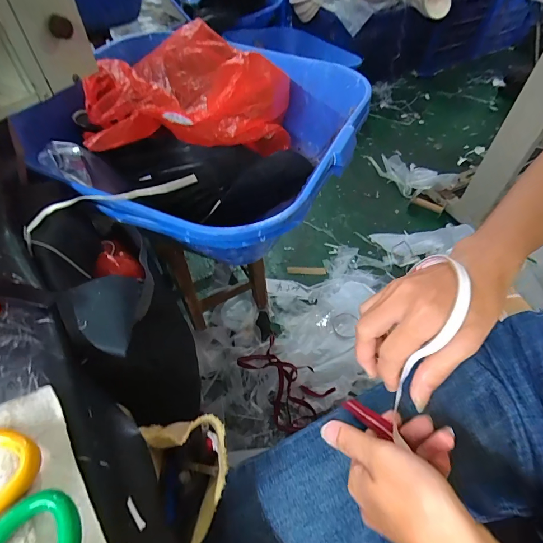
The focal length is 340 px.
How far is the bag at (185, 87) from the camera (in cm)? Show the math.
Opposite edges: (82, 86), (290, 89)
Actual span ≈ 39.0 cm
Span in pixels = √((290 − 82)² + (89 − 86)²) = 208 px
Distance from the camera = focal length × actual span / span in pixels = 340 × 39.0 / 208 = 63.8 cm
